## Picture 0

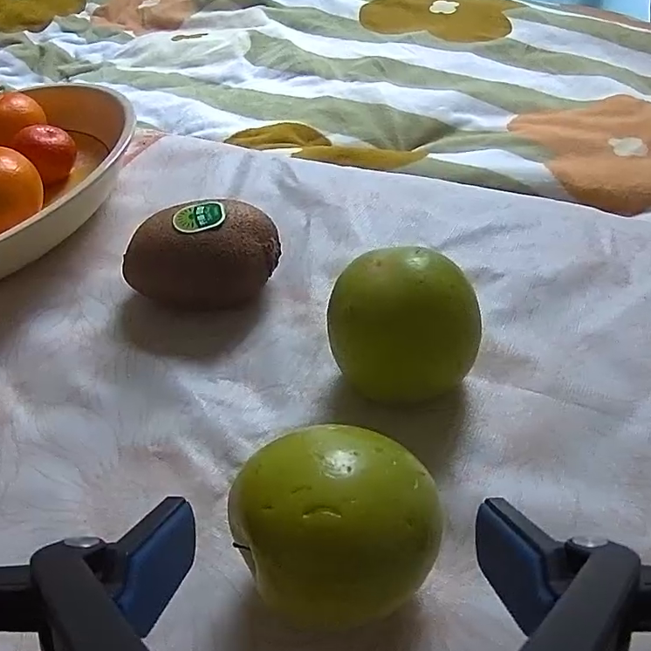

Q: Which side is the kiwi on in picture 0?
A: left
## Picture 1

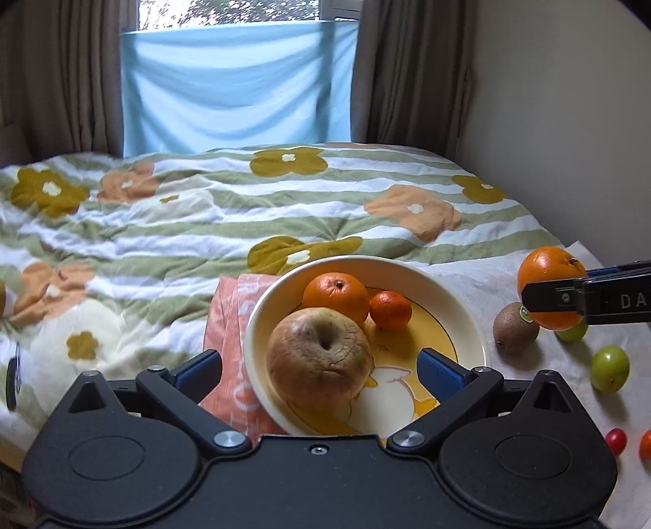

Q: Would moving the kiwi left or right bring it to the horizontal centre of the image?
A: left
